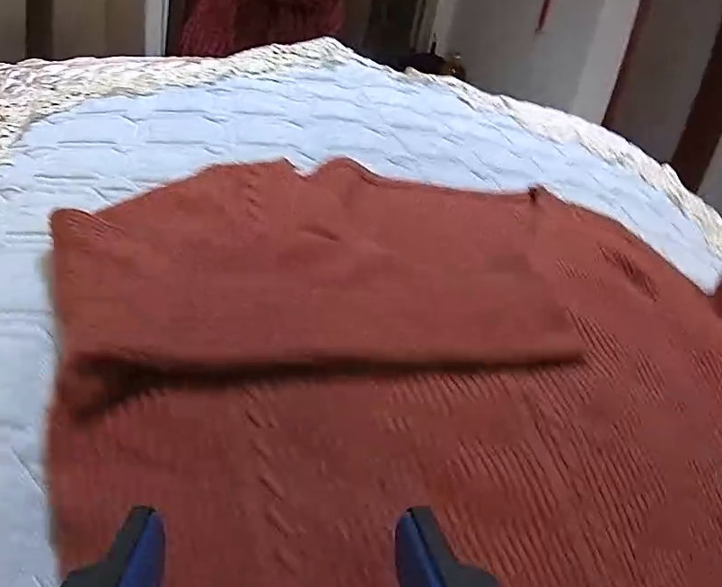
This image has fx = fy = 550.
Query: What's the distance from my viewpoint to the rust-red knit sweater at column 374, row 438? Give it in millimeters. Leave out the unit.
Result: 179
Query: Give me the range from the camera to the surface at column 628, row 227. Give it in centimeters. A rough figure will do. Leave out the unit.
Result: 40
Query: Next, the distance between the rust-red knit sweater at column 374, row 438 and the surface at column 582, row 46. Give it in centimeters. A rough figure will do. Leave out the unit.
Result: 250
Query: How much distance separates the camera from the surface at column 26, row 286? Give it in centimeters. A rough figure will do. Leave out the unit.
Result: 21
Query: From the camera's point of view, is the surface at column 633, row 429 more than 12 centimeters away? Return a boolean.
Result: True
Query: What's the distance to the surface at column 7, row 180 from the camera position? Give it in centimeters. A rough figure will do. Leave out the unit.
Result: 28
